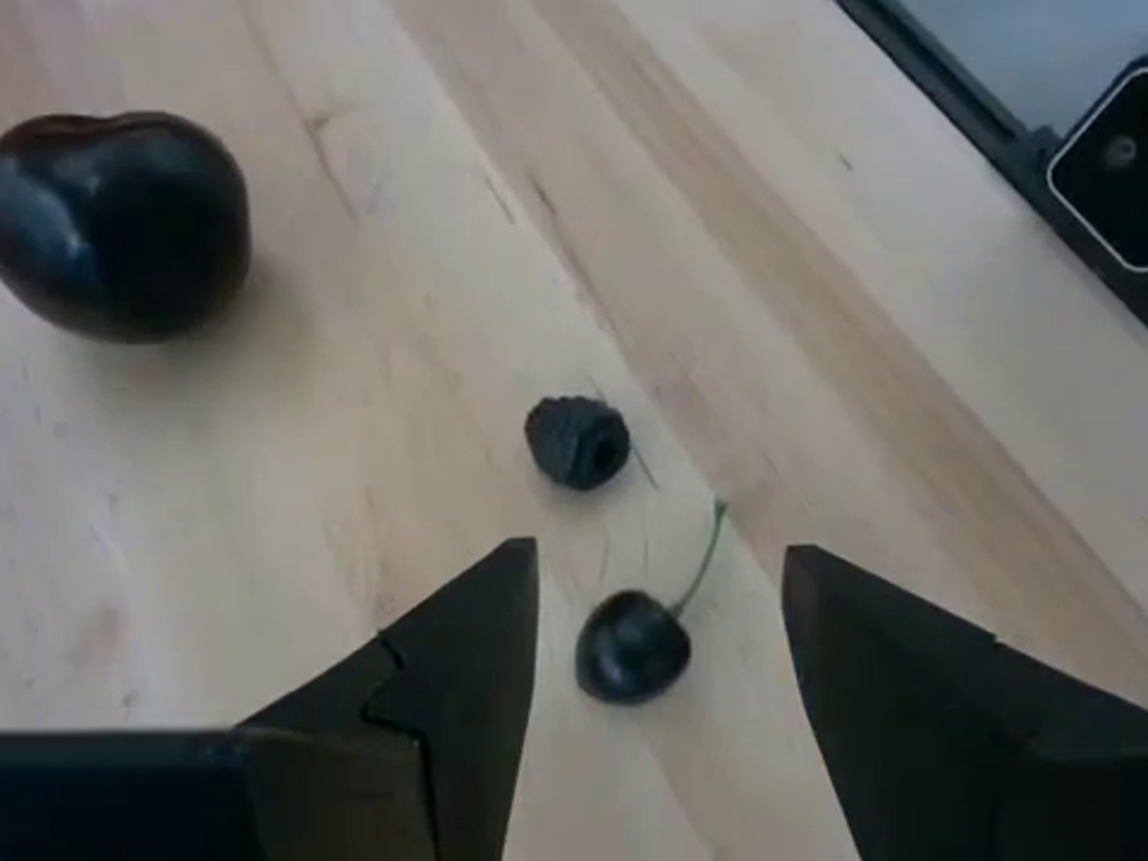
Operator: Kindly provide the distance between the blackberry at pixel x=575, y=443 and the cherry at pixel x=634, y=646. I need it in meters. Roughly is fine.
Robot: 0.05 m
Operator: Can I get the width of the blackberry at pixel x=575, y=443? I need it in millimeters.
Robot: 25 mm
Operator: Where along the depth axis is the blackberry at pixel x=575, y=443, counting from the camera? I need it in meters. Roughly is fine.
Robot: 0.18 m
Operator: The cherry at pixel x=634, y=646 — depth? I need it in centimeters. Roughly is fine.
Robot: 16 cm
